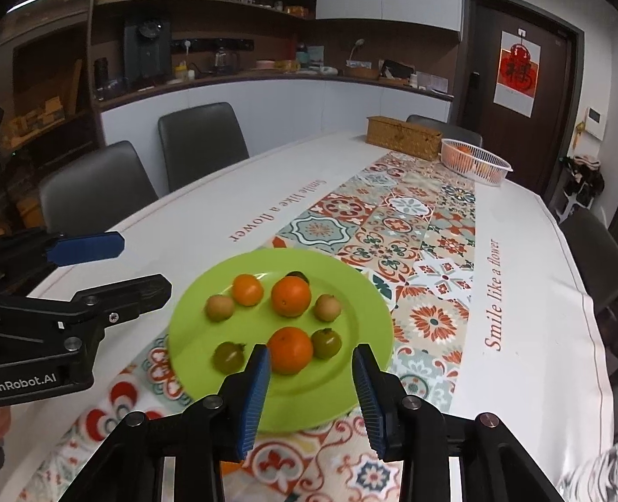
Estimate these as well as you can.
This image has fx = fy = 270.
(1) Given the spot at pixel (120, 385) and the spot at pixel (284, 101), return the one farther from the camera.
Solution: The spot at pixel (284, 101)
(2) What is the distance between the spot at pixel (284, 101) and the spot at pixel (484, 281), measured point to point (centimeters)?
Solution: 147.5 cm
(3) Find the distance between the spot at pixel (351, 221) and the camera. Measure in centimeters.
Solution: 44.3 cm
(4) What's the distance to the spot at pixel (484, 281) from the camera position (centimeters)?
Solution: 33.8 cm
